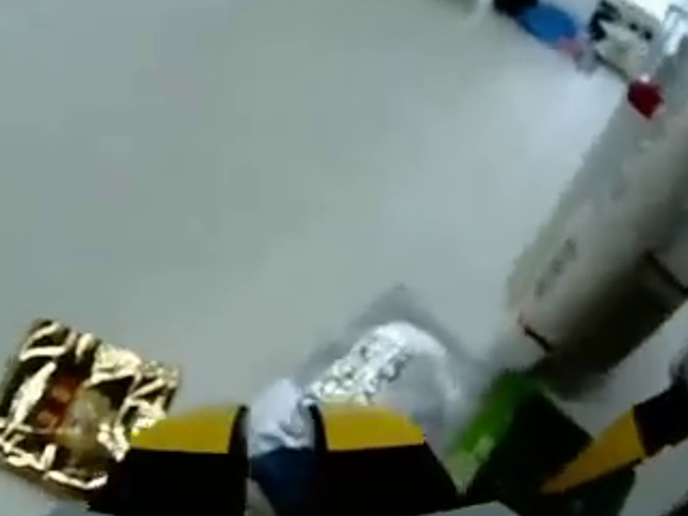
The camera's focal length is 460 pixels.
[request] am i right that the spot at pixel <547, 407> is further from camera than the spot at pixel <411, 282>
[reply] no
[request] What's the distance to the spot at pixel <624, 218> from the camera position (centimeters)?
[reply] approximately 13.1 cm
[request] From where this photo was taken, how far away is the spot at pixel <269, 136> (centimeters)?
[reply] approximately 27.2 cm
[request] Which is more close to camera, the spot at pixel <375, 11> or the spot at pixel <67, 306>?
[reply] the spot at pixel <67, 306>
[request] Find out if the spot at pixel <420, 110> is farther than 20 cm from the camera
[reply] yes
